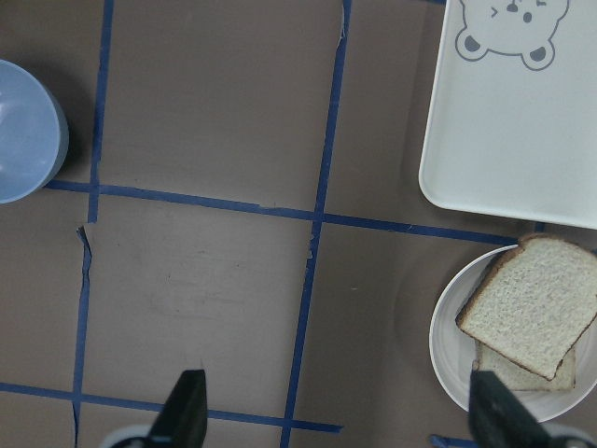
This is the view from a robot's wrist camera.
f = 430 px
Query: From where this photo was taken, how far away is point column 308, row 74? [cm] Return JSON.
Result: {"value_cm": 44.8}
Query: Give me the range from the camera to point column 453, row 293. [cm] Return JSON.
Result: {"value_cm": 46.9}
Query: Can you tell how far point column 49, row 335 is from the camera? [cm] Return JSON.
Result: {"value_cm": 47.8}
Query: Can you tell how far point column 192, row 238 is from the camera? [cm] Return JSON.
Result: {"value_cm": 46.6}
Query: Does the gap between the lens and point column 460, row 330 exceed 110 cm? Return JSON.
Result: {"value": false}
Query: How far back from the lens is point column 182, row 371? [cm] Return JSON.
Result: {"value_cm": 48.4}
